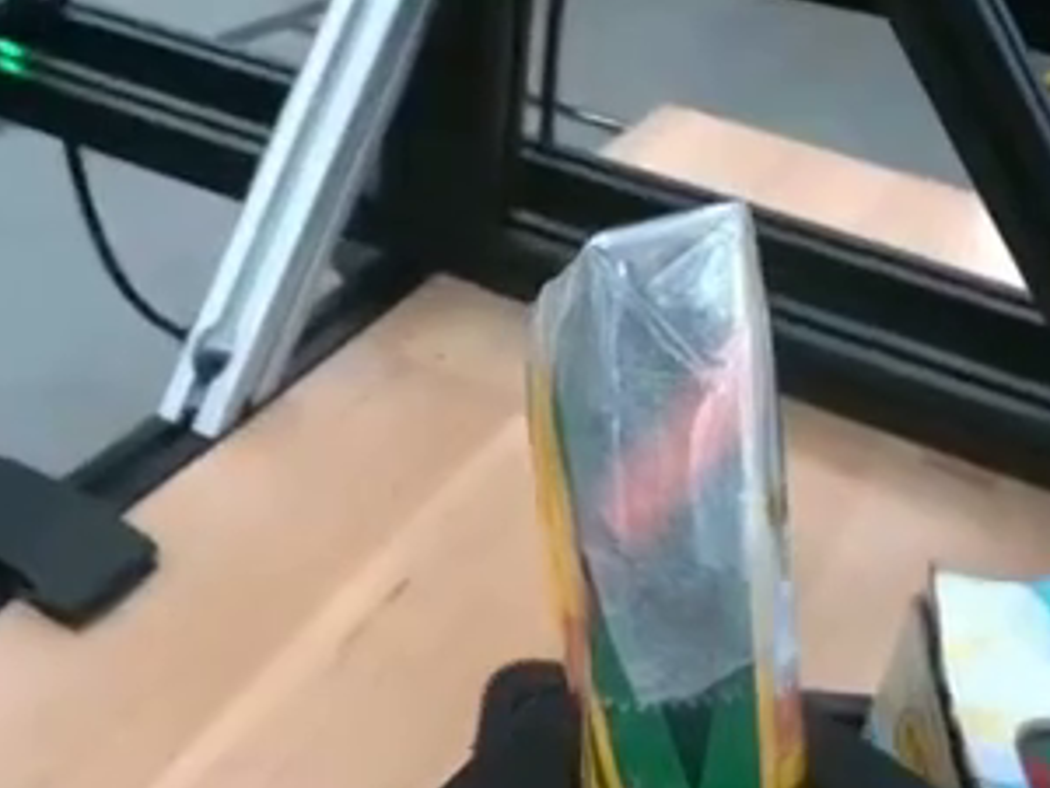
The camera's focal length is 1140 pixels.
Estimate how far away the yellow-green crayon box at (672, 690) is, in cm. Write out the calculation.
Physical span ~ 1.6 cm
Opposite edges: (573, 695), (797, 685)
Span in the image = sqrt((797 - 573)**2 + (695 - 685)**2) = 224 px
Distance = focal length * physical span / span in the image = 1140 * 1.6 / 224 = 8.1 cm
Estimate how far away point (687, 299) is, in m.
0.09
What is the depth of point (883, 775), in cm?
8.7
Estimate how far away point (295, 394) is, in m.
0.32
